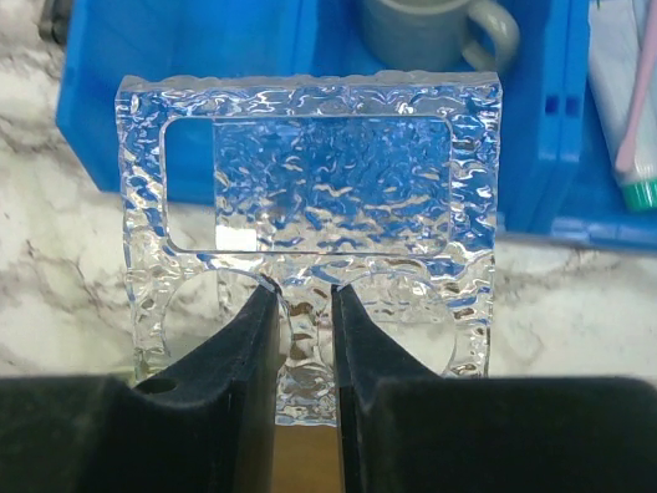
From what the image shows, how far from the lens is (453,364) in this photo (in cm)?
14.2

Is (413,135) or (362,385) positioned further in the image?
(413,135)

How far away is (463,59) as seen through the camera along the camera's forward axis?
0.371 metres

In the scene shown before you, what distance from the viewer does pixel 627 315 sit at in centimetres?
35.3

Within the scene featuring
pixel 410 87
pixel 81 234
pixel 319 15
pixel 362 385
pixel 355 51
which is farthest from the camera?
pixel 81 234

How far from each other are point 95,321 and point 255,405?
0.383m

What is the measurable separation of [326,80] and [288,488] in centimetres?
32.1

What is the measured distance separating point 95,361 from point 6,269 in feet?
0.393

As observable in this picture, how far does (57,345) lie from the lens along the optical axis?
0.422m

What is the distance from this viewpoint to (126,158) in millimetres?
130

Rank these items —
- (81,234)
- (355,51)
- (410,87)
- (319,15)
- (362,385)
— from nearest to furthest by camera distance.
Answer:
(362,385)
(410,87)
(319,15)
(355,51)
(81,234)

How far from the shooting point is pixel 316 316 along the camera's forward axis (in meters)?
0.140

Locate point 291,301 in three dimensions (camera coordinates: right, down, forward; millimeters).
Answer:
(-10, 16, 140)

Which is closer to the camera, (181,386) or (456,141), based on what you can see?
(181,386)

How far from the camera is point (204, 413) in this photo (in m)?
0.054

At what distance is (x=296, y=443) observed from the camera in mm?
358

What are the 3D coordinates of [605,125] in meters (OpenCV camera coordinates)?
(0.196, -0.086, 0.338)

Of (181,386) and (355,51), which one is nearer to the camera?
(181,386)

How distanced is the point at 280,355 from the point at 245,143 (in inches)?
2.40

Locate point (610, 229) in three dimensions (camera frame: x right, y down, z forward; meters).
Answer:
(0.179, -0.011, 0.307)

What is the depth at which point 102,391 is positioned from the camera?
1.49 inches

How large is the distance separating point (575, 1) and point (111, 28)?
0.976 feet
